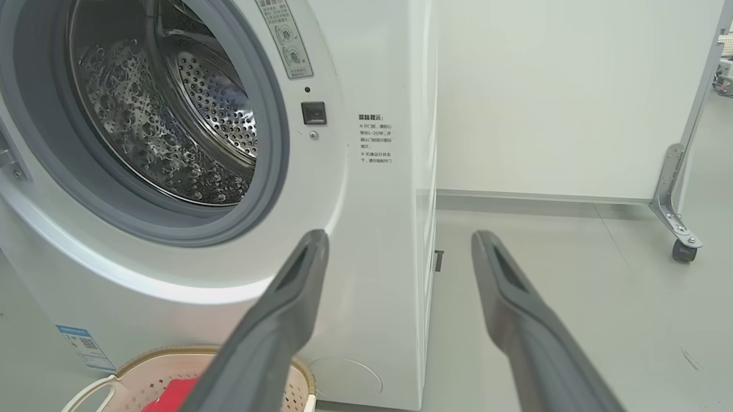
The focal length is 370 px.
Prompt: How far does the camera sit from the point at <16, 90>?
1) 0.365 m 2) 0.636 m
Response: 1

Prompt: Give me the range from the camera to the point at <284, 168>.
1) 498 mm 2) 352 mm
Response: 2

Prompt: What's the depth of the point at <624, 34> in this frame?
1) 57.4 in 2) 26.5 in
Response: 2

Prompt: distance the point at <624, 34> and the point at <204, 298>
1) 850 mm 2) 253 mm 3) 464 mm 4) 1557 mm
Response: 1

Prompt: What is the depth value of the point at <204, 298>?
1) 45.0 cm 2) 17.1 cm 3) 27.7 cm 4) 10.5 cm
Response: 1

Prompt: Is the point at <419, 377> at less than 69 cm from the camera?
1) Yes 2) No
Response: 1

